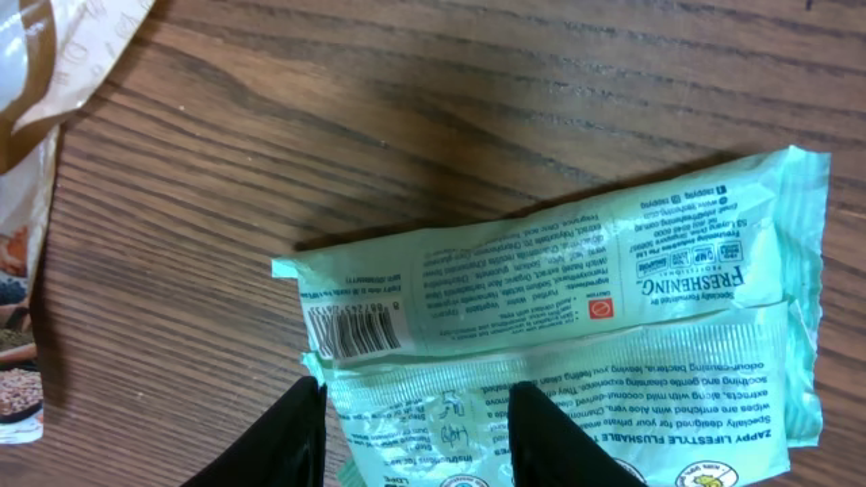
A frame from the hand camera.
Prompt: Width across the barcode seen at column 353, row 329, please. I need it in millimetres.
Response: 13 mm

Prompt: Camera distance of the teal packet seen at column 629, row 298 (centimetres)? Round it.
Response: 10 cm

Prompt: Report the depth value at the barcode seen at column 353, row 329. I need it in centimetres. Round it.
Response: 11 cm

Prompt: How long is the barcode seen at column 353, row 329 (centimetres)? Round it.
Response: 2 cm

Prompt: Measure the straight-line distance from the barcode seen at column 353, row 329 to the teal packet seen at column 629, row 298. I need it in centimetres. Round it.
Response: 6 cm

